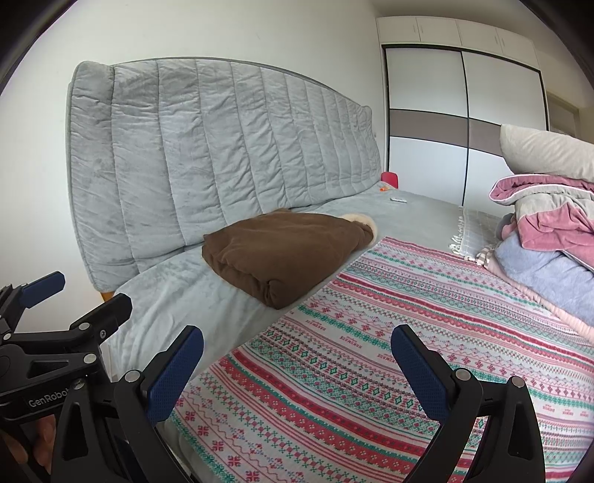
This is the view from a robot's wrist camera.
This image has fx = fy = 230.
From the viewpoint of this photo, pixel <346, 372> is 0.310 m away.
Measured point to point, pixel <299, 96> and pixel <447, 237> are 0.856 m apart.
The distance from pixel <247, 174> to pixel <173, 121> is 0.293 m.
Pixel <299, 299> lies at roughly 0.472 m from the camera.
